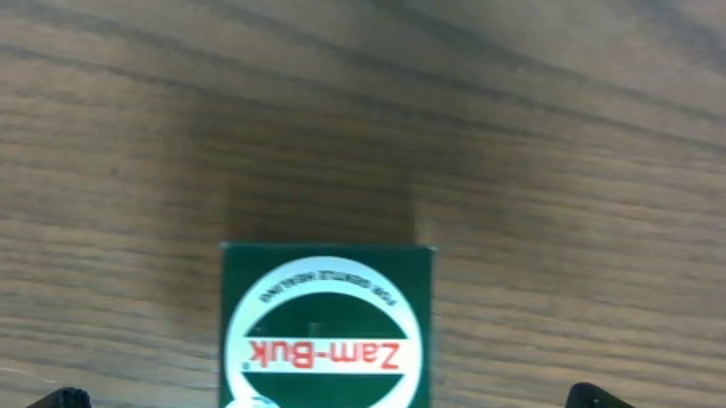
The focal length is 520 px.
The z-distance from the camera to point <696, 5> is 0.208m.
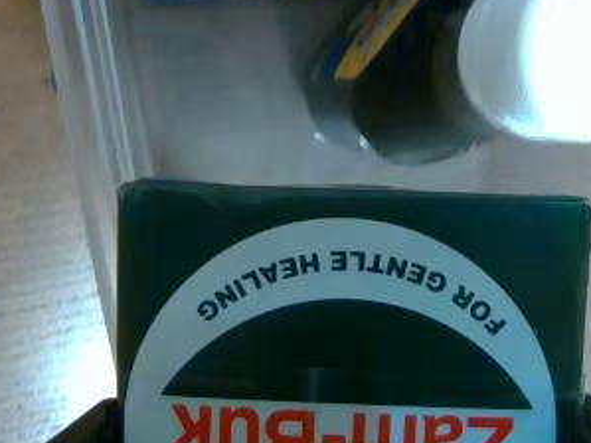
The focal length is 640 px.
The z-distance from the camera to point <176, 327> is 0.082m.
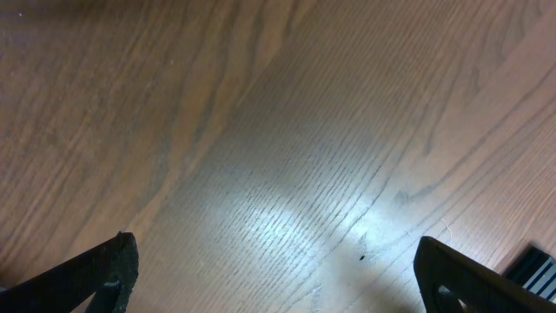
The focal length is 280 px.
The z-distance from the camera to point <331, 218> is 0.279m.
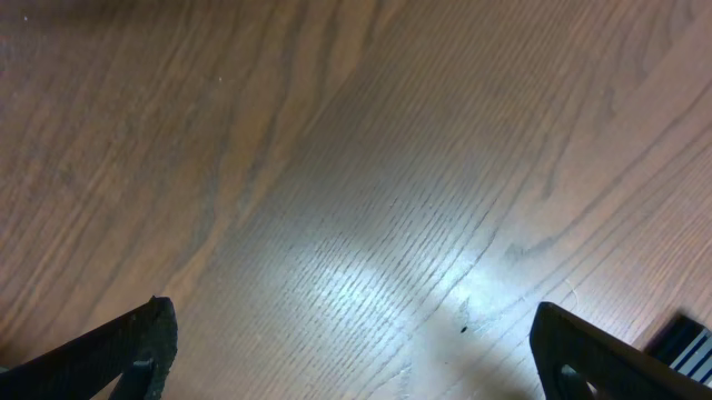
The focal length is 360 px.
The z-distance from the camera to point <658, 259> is 0.317m.
